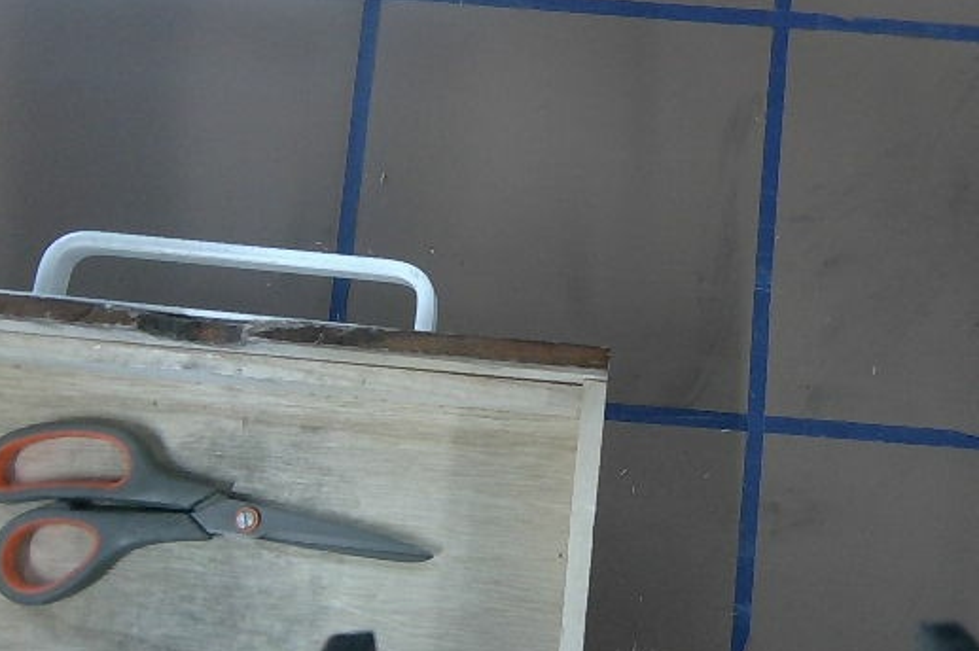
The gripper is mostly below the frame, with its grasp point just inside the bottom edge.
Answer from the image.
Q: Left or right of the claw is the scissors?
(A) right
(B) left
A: B
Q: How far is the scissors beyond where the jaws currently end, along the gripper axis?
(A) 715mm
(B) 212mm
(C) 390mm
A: B
